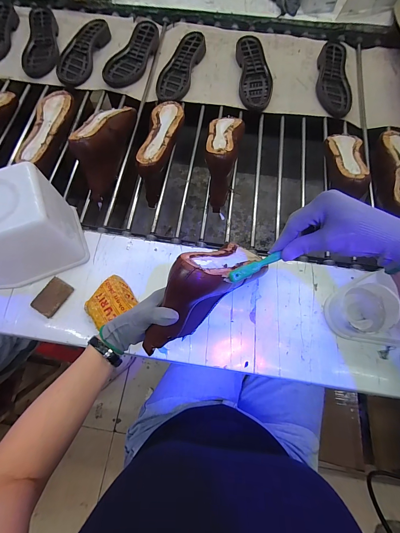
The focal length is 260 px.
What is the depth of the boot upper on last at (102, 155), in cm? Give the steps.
Edge pixels: (129, 107), (95, 201)
Physical size ≈ 24.5 cm
Apparent size = √((129 - 95)² + (201 - 107)²) = 100 px
Distance = focal length · physical size / apparent size = 260 · 24.5 / 100 = 63.7 cm
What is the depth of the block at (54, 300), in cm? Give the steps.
Edge pixels: (65, 282), (39, 312)
Physical size ≈ 7.9 cm
Apparent size = √((65 - 39)² + (312 - 282)²) = 40 px
Distance = focal length · physical size / apparent size = 260 · 7.9 / 40 = 51.4 cm
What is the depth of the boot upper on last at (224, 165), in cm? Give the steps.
Edge pixels: (237, 118), (213, 212)
Physical size ≈ 23.2 cm
Apparent size = √((237 - 213)² + (212 - 118)²) = 97 px
Distance = focal length · physical size / apparent size = 260 · 23.2 / 97 = 62.2 cm
